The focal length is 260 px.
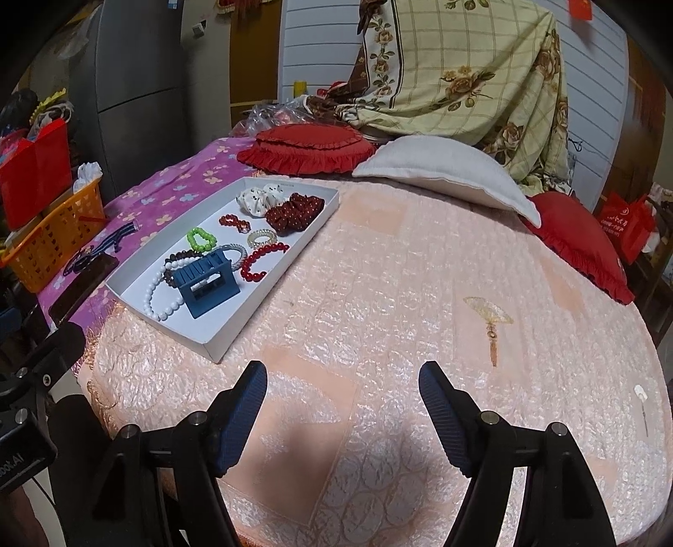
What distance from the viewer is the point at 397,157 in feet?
1.630

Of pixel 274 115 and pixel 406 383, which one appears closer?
pixel 406 383

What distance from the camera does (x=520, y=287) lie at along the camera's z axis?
0.332 metres

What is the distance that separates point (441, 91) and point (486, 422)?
1106 millimetres

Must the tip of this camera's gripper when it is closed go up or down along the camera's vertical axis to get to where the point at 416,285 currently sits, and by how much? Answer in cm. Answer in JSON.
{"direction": "up", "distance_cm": 5.3}

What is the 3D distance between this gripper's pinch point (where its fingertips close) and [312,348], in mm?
116

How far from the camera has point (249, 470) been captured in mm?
159

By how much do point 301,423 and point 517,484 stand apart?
211 mm

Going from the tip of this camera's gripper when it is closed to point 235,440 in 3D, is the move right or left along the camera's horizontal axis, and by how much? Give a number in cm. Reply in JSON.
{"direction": "left", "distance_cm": 3.6}

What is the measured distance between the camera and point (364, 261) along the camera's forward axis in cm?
33.5

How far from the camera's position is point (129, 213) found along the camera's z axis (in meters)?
0.427

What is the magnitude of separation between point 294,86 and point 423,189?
98.4cm

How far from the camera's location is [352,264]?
33.0 centimetres

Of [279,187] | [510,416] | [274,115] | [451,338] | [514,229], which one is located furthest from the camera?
[274,115]

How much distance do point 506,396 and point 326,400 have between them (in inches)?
7.23

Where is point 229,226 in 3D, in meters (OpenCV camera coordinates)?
(-0.170, -0.113, 0.371)

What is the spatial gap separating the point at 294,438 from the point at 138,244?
414 mm

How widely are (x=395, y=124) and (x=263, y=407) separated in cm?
96.7

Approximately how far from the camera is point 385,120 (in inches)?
30.49

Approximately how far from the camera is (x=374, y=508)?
0.145 meters

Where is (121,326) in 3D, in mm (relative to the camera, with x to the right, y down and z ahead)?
(-259, 33, 228)

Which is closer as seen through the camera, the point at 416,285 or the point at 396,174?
the point at 416,285

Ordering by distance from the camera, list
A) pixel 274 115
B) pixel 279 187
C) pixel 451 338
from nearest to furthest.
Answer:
pixel 451 338 < pixel 279 187 < pixel 274 115

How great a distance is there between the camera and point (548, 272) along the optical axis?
1.206 ft

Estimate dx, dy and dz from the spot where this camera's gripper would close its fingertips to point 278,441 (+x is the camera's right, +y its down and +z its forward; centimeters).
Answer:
(-4.8, 7.6, 5.0)

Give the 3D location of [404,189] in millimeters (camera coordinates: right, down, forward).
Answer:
(146, -238, 519)
